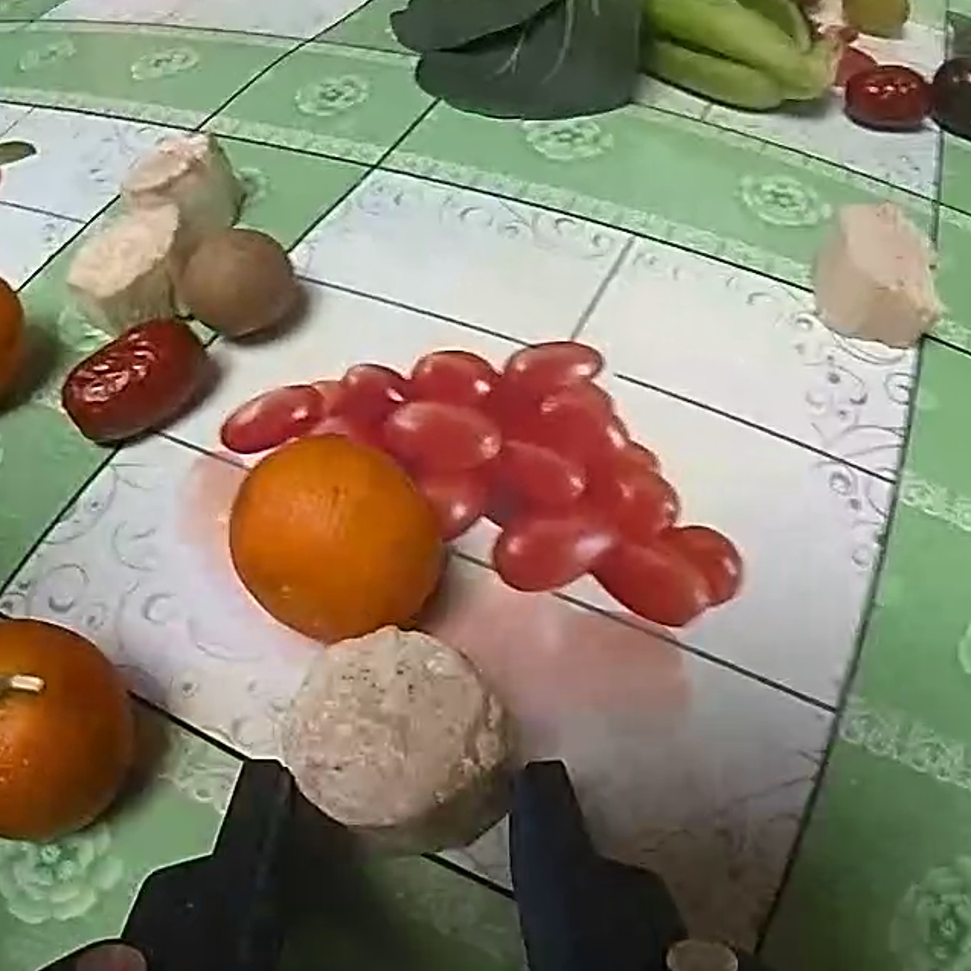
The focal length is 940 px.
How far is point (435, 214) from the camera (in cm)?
20.8
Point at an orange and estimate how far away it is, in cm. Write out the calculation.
Location: (334, 540)
Opposite edges: (253, 595), (416, 486)
Size in the image = √((416 − 253)² + (595 − 486)²) = 196 px
Real size ≈ 2.8 cm
Distance from the camera = focal length × real size ÷ size in the image = 940 × 2.8 ÷ 196 = 13.4 cm
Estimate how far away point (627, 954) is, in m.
0.081
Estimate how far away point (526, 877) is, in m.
0.103
